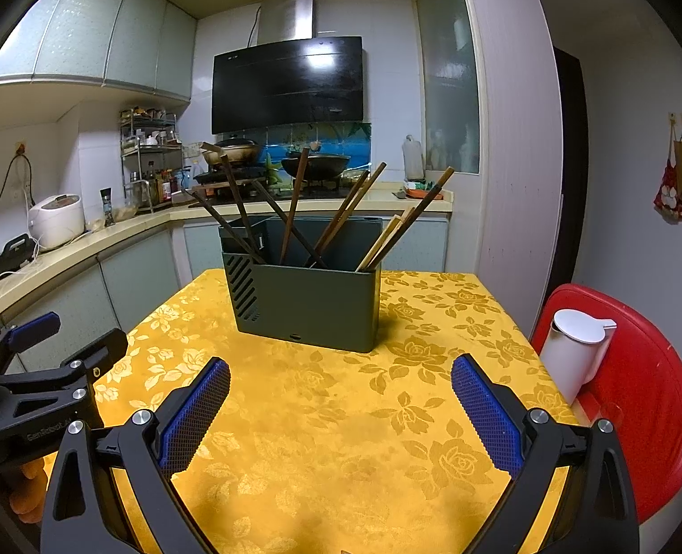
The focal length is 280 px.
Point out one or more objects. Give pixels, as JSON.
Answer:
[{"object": "red stool", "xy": [635, 392]}, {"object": "white lidded jug", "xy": [576, 352]}]

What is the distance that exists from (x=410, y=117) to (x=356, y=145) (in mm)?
353

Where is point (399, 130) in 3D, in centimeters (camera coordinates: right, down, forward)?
(32.7, -82.1, 136.5)

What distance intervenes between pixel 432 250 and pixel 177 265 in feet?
3.71

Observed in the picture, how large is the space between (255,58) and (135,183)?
36.66 inches

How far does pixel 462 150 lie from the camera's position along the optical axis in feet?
2.80

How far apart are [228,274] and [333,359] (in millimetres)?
184

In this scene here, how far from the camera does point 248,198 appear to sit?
44.02 inches

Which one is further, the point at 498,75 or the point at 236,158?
the point at 236,158

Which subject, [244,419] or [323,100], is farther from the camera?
[323,100]

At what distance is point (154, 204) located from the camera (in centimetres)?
116.9

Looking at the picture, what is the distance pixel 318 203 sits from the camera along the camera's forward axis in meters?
1.00

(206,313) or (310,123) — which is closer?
(206,313)

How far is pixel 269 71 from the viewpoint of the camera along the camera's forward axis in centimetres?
114.1

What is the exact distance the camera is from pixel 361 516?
152 mm

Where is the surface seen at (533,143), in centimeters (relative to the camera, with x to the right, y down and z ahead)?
(58.3, -40.8, 61.3)

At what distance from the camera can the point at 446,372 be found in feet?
1.01

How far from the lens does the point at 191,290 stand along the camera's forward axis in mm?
536
